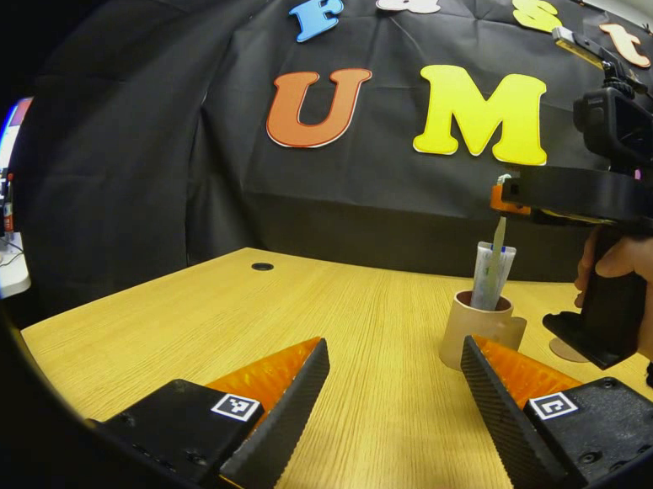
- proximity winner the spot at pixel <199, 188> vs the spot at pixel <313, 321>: the spot at pixel <313, 321>
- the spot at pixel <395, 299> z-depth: 46.7 cm
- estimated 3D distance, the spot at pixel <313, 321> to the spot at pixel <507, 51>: 90.3 cm
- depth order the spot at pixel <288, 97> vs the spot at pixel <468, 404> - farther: the spot at pixel <288, 97>
